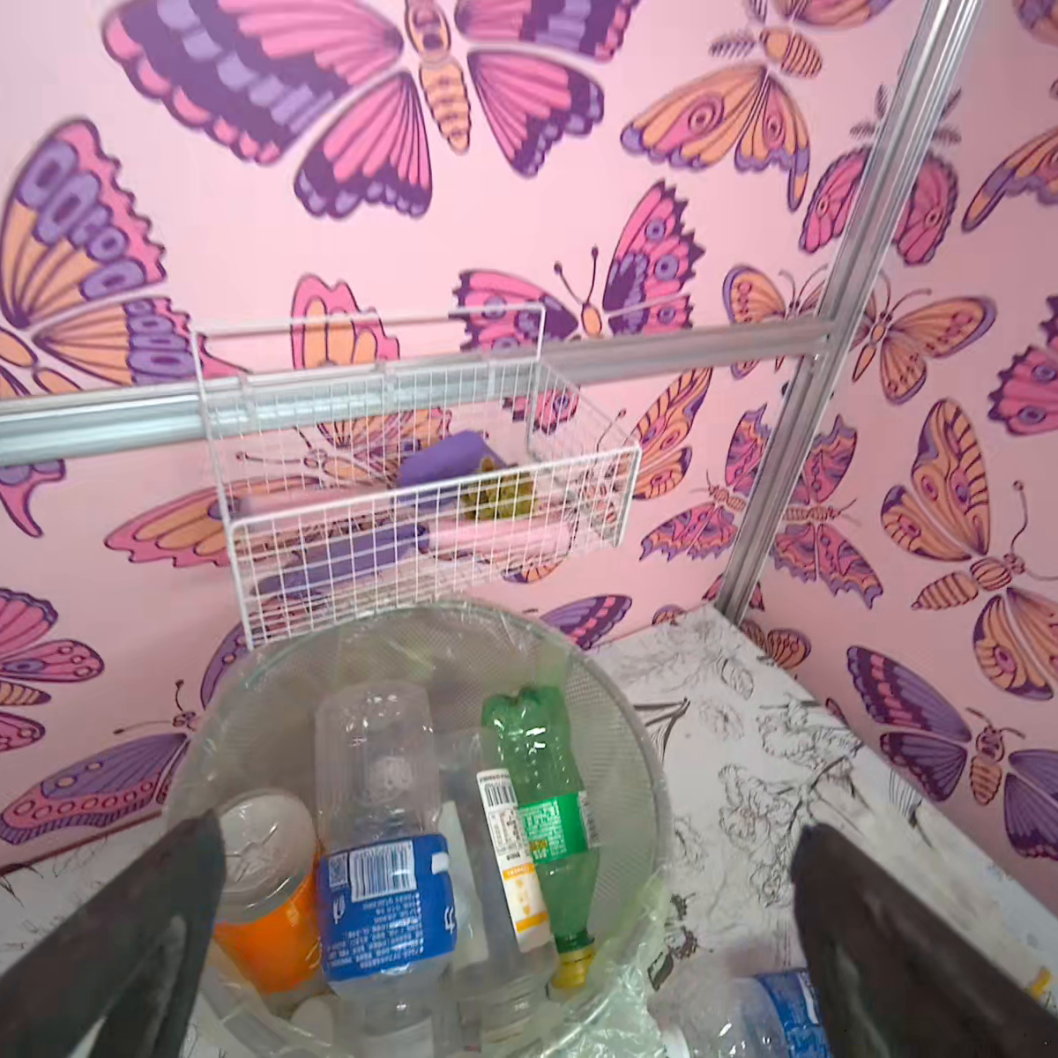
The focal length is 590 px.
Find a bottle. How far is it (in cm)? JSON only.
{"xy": [382, 879], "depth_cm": 27.2}
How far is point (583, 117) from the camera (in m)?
0.45
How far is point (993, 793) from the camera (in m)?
0.65
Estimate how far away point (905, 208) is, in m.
0.61
